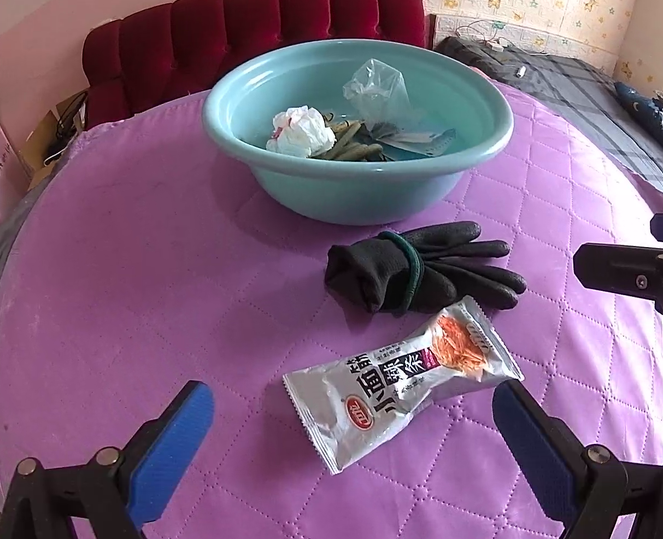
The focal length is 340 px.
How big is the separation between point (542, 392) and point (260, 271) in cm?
23.7

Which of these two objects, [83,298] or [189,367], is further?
[83,298]

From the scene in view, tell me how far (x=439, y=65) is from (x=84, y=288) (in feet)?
1.411

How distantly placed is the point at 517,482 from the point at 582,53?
88.51 inches

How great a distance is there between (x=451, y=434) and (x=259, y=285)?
0.585ft

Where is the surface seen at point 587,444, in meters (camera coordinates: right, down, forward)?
(0.188, 0.127, 0.168)

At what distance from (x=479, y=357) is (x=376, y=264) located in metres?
0.089

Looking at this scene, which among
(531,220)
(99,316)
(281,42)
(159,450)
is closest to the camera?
(159,450)

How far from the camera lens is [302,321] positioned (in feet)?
0.790

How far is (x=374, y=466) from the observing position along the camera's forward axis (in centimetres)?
18.2

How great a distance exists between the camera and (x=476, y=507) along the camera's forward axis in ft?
0.526

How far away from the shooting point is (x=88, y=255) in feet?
0.903

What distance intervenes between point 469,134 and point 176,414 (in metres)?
0.320

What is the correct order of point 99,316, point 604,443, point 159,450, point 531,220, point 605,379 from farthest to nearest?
point 531,220 → point 99,316 → point 605,379 → point 604,443 → point 159,450

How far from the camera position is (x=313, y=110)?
0.888 feet

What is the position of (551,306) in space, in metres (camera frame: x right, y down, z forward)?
(0.181, 0.029, 0.233)

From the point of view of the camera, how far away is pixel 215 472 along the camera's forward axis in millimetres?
179

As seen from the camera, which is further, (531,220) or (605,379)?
(531,220)

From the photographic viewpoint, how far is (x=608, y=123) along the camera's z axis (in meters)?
0.908

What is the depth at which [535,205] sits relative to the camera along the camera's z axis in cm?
29.8

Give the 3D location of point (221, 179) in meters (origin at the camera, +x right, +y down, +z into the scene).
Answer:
(-0.116, -0.094, 0.331)

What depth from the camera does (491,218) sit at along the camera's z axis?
292 mm

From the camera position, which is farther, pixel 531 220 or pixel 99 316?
pixel 531 220
